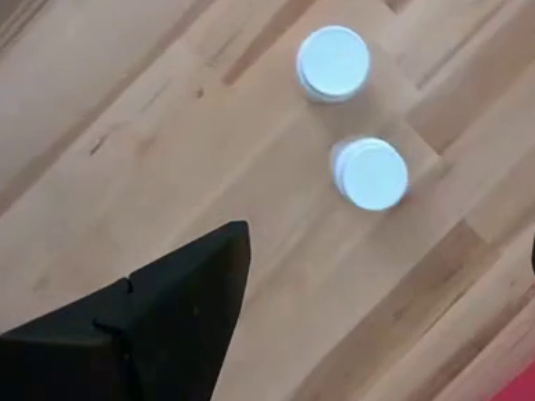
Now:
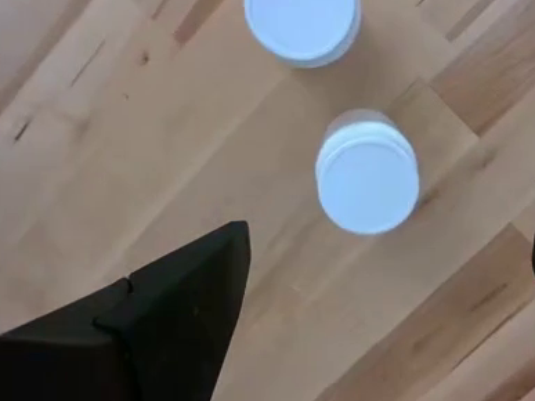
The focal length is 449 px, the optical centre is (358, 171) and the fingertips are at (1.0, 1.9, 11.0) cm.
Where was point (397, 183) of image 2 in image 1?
[395, 176]
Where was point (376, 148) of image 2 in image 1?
[382, 153]
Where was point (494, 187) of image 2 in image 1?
[450, 193]
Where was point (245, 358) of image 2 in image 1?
[259, 331]
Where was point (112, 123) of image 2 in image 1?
[171, 141]
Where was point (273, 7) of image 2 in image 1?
[320, 62]
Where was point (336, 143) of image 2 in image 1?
[353, 150]
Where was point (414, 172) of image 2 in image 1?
[405, 169]
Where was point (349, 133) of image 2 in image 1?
[360, 144]
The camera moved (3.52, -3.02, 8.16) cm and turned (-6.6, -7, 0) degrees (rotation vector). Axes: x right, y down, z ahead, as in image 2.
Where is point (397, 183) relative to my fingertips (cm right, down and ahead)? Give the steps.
Match in image 1: (395, 176)
Lens distortion: small
Corrected for the turn = (395, 176) rotated by (6.6, 7, 0) degrees = (451, 124)
Disparity in y = 124 − 183 = -59 px
Pixels from centre = 124 − 171 = -47 px
Depth = (focal length × move down − pixels from centre × move ahead) ÷ disparity = (449 × (-3.02) − (-47) × 8.16) ÷ (-59) = (-1355.98 − (-383.52)) ÷ (-59) = -972.46 ÷ (-59) = 16.5 cm
Right of the camera = (x − centre x) × depth ÷ focal length = (397 − 358) × 16.5 ÷ 449 = 1.4 cm
Down from the camera = (y − centre y) × depth ÷ focal length = (183 − 171) × 16.5 ÷ 449 = 0.4 cm
Offset = (right, down, depth) − fingertips = (1.4, 0.4, 16.5) − (1.0, 1.9, 11.0) = (0.4, -1.5, 5.5) cm
Between the fingers? no
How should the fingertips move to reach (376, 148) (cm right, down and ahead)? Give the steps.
Match in image 1: (382, 153)
Lens distortion: small
Corrected for the turn = (382, 153) rotated by (6.6, 7, 0) degrees = (438, 100)
Disparity in x = 438 − 376 = 62 px
Pixels from centre = 438 − 358 = 80 px
Depth = (focal length × move right − pixels from centre × move ahead) ÷ disparity = (449 × 3.52 − 80 × 8.16) ÷ 62 = (1580.48 − 652.8) ÷ 62 = 927.68 ÷ 62 = 15.0 cm
Right of the camera = (x − centre x) × depth ÷ focal length = (376 − 358) × 15.0 ÷ 449 = 0.6 cm
Down from the camera = (y − centre y) × depth ÷ focal length = (148 − 171) × 15.0 ÷ 449 = -0.8 cm
Offset = (right, down, depth) − fingertips = (0.6, -0.8, 15.0) − (1.0, 1.9, 11.0) = (-0.4, -2.7, 4.0) cm
Between the fingers? no
